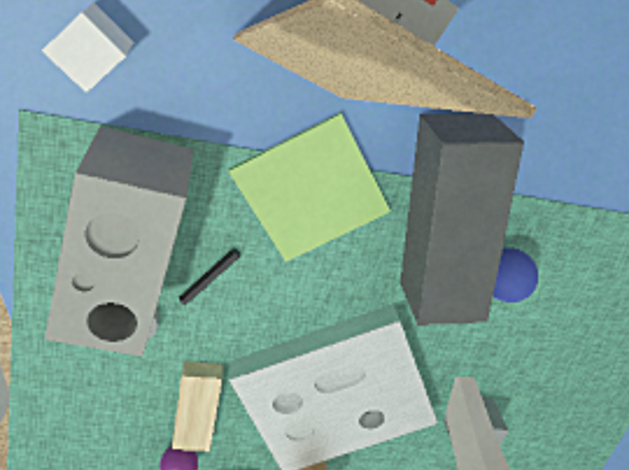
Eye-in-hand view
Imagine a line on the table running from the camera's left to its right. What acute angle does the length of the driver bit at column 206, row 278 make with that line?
43 deg
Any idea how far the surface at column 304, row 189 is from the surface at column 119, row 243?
13.8 cm
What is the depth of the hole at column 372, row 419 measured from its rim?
1.7 cm
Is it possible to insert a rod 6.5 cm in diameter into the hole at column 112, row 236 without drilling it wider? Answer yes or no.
no
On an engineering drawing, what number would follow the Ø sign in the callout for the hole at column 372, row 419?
2.3 cm
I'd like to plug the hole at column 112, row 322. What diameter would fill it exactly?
3.2 cm
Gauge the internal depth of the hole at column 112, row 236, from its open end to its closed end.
0.5 cm
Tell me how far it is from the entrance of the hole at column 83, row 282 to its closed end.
0.4 cm
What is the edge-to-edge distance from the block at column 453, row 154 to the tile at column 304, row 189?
1.5 cm
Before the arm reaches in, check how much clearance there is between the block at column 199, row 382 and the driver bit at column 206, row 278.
6.4 cm
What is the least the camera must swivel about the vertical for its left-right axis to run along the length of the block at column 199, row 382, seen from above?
78 deg
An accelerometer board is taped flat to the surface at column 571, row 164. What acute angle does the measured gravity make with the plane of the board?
90 deg
